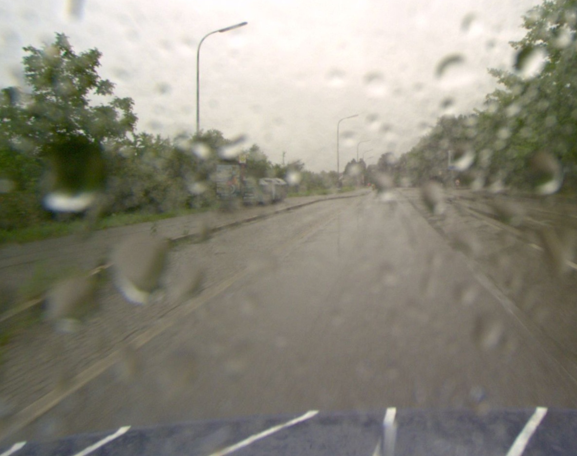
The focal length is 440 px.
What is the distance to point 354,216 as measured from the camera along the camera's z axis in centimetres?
1986

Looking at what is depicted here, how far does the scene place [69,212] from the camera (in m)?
22.1

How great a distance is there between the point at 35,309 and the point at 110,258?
165 inches

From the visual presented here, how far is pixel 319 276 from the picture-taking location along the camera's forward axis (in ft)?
26.1

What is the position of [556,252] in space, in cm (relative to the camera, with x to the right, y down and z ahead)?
(574, 59, 857)

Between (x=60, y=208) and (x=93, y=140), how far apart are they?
3669mm

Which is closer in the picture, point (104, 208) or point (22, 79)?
point (22, 79)

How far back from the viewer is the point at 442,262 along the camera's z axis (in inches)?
335

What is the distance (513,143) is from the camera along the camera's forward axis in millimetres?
39022

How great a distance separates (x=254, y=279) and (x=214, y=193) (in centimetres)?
2138

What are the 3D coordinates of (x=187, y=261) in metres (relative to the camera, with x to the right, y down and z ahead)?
(-2.00, 0.69, 10.56)

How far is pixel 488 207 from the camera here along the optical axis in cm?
2247

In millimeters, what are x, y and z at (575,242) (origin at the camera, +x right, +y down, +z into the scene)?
(7224, 415, 9937)

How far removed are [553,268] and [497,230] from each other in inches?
228

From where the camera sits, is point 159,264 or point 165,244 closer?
point 159,264

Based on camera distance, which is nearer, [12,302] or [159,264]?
[12,302]

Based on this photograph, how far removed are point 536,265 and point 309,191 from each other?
35551mm

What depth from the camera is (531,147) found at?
33.4 metres

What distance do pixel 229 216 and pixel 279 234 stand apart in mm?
6275

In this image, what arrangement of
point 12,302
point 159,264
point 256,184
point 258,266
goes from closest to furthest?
point 12,302 < point 258,266 < point 159,264 < point 256,184

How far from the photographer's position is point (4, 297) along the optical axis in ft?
24.5

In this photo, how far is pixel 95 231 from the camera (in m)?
14.7

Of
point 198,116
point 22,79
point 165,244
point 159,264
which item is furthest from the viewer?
point 198,116
